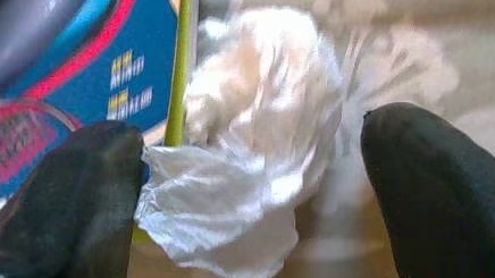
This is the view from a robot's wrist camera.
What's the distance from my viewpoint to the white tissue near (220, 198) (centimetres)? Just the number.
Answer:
8.8
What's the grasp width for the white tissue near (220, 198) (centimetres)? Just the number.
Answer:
3.3
